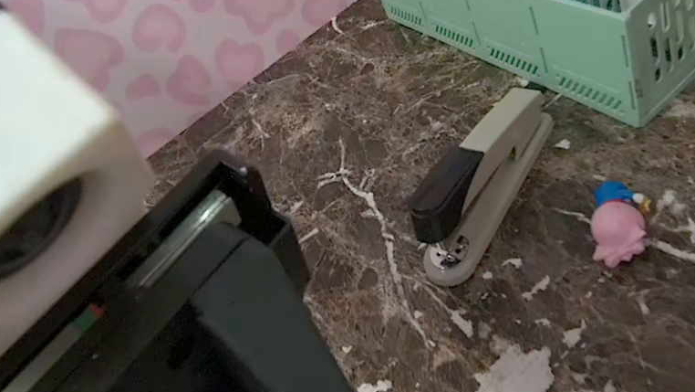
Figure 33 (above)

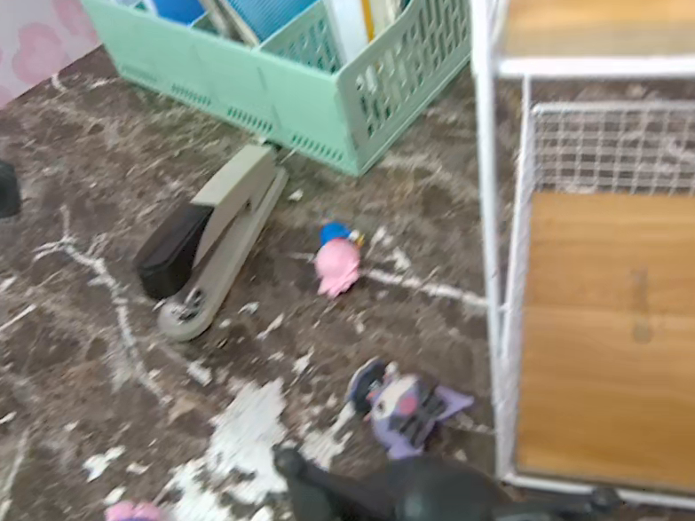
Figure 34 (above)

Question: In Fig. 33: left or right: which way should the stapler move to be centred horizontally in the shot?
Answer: left

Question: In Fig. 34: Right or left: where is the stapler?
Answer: left

